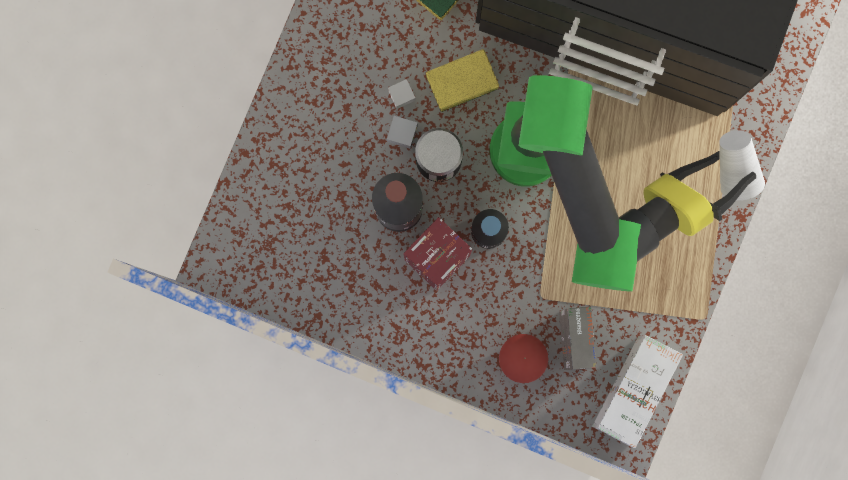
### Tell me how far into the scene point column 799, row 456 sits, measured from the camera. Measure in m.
3.65

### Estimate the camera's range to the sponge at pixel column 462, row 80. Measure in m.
3.11

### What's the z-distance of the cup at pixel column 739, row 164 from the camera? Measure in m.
2.85

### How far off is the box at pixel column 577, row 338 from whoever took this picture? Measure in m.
2.93

